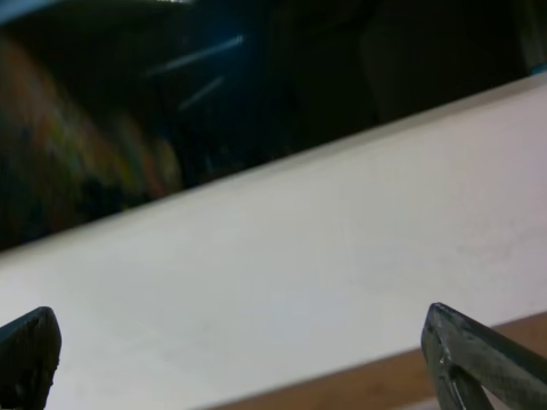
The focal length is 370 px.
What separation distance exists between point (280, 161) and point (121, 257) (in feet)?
1.105

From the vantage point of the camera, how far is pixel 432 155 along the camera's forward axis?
0.652 metres

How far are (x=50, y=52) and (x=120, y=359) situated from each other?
613 millimetres

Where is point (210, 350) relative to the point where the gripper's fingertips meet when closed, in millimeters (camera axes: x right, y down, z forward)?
(-104, 227, 563)

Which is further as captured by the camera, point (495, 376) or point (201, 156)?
point (201, 156)

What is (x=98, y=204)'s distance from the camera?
69.7 centimetres

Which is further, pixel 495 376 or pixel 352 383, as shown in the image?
pixel 352 383

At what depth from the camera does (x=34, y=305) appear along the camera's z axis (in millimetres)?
645

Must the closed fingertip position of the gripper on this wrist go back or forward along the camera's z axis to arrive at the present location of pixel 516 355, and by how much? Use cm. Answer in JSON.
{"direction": "back", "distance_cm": 2.3}

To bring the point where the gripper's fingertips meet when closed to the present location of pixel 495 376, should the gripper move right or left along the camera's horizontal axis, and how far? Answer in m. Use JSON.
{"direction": "right", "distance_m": 0.053}

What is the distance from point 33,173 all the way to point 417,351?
791 mm

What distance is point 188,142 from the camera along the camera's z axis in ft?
2.297

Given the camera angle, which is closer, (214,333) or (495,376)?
(495,376)

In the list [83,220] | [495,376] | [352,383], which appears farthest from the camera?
[83,220]

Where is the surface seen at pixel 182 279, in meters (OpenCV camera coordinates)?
(-0.163, 0.134, 0.650)

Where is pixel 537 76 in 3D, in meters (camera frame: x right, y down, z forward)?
(0.435, -0.213, 0.659)

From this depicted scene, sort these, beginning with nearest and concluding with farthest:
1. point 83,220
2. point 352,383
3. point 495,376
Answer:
1. point 495,376
2. point 352,383
3. point 83,220

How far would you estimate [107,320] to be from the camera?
0.650 metres

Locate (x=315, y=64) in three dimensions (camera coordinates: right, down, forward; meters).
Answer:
(0.076, -0.265, 0.706)

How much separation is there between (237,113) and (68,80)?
0.347 m

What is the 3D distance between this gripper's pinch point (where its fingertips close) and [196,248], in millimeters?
570

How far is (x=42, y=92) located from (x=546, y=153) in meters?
0.923

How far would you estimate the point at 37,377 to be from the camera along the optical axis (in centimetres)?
8.1

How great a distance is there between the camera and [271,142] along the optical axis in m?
0.700

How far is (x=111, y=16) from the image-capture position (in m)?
0.692

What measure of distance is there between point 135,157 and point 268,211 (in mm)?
285

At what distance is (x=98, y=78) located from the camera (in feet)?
2.287
